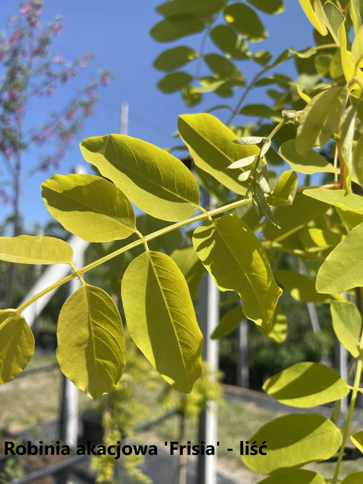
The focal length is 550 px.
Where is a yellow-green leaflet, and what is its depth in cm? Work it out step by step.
Position in the image: (162, 318)
Opposite edges: (141, 254), (187, 392)
Size in pixels = sqrt((187 - 141)**2 + (392 - 254)**2) = 145 px
True size ~ 4.7 cm
Depth = focal length * true size / size in pixels = 550 * 4.7 / 145 = 17.8 cm
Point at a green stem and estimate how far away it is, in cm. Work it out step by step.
Position in the image: (144, 242)
Opposite edges: (16, 309), (330, 184)
Size in pixels = sqrt((330 - 16)**2 + (309 - 184)**2) = 338 px
True size ~ 11.1 cm
Depth = focal length * true size / size in pixels = 550 * 11.1 / 338 = 18.1 cm
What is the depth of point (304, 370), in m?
0.19
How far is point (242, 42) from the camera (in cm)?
23.5
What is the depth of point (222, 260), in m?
0.18
